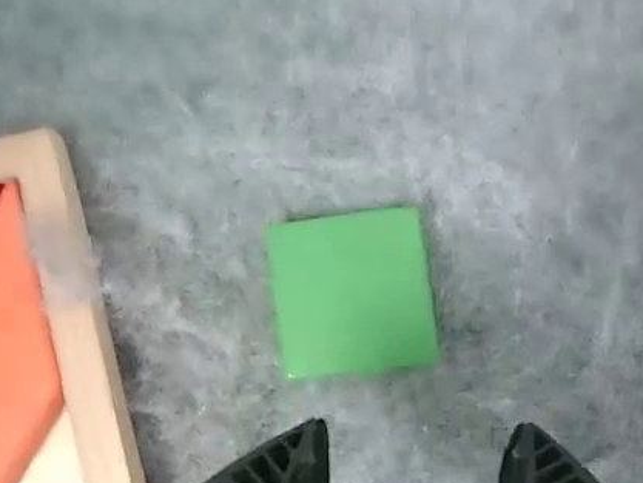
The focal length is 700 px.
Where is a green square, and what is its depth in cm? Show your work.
Position in the image: (353, 307)
Edges: (341, 215), (362, 374)
Size in the image = √((362 - 341)² + (374 - 215)²) = 160 px
True size ≈ 3.7 cm
Distance from the camera = focal length × true size / size in the image = 700 × 3.7 / 160 = 16.2 cm
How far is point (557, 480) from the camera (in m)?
0.11
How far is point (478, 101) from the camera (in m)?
0.17
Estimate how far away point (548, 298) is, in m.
0.17
